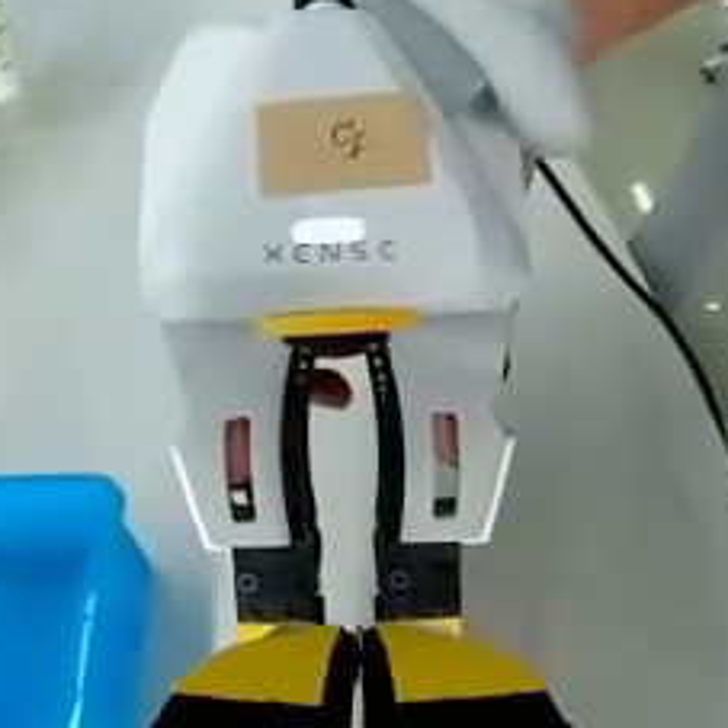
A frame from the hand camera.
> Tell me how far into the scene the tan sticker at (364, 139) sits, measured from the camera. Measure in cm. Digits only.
9.6
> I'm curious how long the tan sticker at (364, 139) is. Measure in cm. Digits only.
2.5
